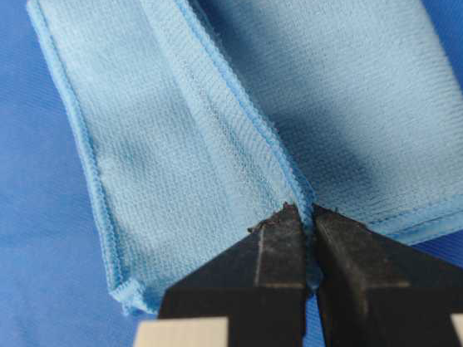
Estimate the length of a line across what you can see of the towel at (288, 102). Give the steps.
Actual size ≈ 13.3 cm
Edges: (80, 158), (447, 61)
Apparent size = √((447 - 80)² + (158 - 61)²) = 380 px
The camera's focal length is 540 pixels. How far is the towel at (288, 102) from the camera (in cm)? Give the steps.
Distance from the camera = focal length × actual size / apparent size = 540 × 13.3 / 380 = 18.9 cm
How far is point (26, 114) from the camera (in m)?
0.213
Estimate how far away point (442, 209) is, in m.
0.183
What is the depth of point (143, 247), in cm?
18.6
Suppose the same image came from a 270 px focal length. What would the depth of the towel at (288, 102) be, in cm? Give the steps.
Distance from the camera = focal length × actual size / apparent size = 270 × 13.3 / 380 = 9.4 cm
